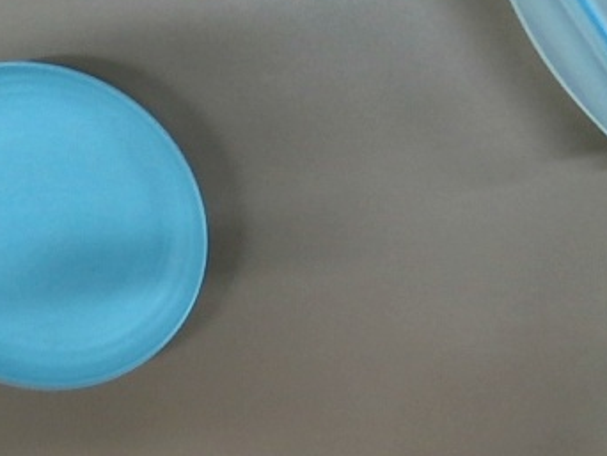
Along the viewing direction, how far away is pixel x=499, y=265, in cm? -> 43.5 centimeters
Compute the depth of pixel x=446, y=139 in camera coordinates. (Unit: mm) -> 407 millimeters
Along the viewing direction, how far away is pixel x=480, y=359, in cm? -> 45.6 centimeters
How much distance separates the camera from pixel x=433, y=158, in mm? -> 410 millimeters
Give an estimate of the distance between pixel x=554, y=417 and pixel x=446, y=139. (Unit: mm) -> 212 millimeters
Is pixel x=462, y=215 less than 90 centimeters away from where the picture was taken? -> yes
